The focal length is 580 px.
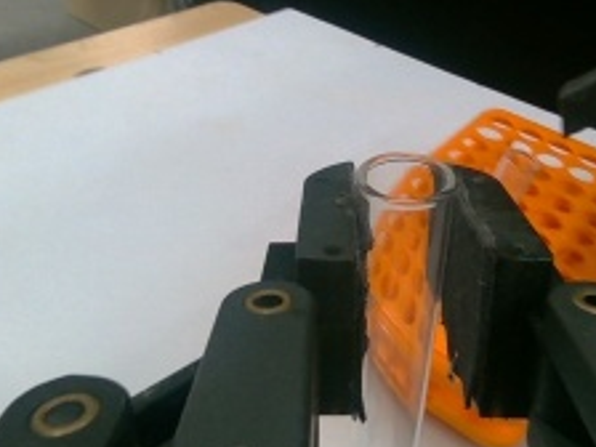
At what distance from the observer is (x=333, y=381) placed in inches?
3.38

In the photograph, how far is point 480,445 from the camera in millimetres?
265

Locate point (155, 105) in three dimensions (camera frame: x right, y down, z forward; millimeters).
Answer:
(-115, -97, 475)

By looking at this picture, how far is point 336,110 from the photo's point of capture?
1.627 ft

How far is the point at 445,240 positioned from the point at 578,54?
112.1 centimetres

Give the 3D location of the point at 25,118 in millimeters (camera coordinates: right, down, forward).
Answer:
(-202, -79, 440)

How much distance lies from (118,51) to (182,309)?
36.6 cm

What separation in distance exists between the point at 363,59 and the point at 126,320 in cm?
38.4

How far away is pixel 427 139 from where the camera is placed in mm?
472

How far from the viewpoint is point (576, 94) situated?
0.257 meters

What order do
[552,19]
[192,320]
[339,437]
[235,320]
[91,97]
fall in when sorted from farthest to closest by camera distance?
1. [552,19]
2. [91,97]
3. [192,320]
4. [339,437]
5. [235,320]

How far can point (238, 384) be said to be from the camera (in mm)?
60

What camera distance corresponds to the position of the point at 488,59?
1.178 meters

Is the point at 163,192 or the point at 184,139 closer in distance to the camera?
the point at 163,192

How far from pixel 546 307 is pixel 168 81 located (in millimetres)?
479

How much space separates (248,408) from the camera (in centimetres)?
5.7

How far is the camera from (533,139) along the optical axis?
1.328ft

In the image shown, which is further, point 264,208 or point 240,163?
point 240,163

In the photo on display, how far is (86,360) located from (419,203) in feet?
0.775

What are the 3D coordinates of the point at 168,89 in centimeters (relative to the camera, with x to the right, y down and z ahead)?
(-10.9, -11.5, 49.8)

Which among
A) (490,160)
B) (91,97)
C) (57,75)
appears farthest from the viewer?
(57,75)

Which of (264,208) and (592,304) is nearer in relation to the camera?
(592,304)

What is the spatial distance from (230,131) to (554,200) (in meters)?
0.245
